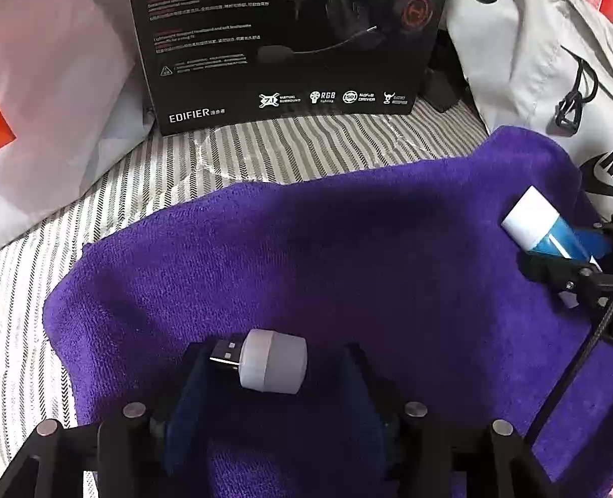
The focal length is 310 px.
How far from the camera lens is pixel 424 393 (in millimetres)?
117

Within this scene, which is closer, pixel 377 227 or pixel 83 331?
pixel 83 331

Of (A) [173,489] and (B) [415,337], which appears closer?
(A) [173,489]

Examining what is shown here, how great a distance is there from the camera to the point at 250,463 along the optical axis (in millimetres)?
96

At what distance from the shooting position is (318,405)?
0.368 feet

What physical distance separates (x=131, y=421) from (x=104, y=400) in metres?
0.026

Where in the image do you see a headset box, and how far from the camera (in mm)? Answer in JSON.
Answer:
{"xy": [290, 18], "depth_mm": 153}

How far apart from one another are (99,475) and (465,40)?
357mm

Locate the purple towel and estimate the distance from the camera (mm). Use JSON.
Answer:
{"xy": [380, 274], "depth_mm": 146}

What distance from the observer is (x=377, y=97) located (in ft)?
0.740

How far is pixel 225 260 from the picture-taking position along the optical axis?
0.124 meters

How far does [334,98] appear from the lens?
218 millimetres

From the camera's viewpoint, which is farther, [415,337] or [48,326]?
[415,337]

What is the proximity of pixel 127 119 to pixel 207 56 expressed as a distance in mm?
67

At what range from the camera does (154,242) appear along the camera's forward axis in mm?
112

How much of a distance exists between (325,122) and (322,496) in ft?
0.768

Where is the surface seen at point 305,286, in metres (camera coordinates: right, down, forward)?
(0.000, 0.017, 0.137)

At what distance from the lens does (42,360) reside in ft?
0.350

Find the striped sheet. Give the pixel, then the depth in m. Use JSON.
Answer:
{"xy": [280, 144], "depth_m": 0.205}

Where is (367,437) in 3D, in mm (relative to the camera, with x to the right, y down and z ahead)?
(19, 54, 76)

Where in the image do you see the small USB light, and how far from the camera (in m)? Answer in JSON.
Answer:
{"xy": [270, 360], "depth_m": 0.100}
